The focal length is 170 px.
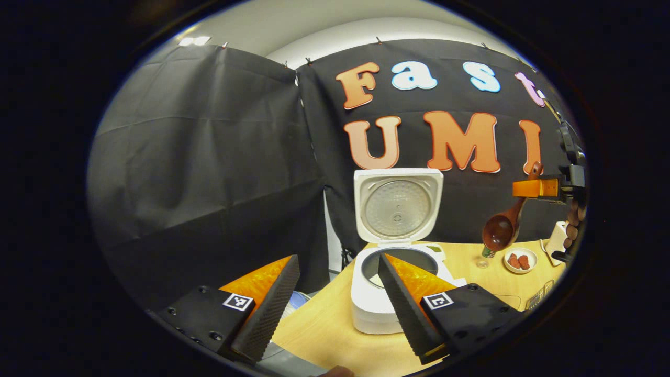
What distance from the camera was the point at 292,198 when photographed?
2.851 feet

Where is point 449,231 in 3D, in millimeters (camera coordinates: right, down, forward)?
(569, 223, 666)

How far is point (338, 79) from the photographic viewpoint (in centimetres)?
83.6

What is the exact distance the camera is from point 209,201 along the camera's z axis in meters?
0.459

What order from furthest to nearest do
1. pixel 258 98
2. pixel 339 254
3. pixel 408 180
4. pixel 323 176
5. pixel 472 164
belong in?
pixel 339 254
pixel 323 176
pixel 258 98
pixel 472 164
pixel 408 180

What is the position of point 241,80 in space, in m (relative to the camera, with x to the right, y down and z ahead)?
(-0.470, -0.631, 0.564)

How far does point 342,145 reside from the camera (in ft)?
3.230

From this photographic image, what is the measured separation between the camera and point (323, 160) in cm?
106.9

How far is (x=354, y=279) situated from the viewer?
33.9 centimetres

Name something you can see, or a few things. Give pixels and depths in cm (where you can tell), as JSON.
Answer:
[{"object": "rice cooker", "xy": [371, 299], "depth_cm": 25.5}, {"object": "spoon", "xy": [504, 225]}, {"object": "table", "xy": [335, 330]}]

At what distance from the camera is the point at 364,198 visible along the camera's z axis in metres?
0.446

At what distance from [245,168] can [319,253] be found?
0.893 m

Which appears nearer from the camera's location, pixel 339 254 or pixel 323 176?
pixel 323 176

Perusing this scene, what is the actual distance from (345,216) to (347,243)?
0.869 ft

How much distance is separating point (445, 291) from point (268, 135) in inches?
34.38

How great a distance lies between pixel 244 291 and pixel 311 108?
46.08 inches

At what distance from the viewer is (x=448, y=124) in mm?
551
